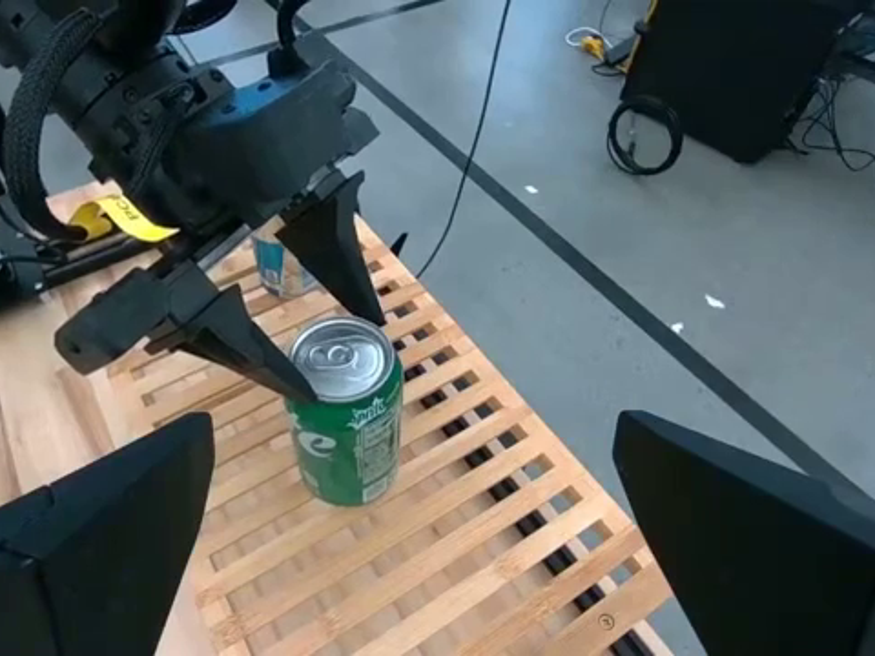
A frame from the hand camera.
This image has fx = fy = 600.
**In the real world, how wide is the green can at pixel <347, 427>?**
Approx. 5.7 centimeters.

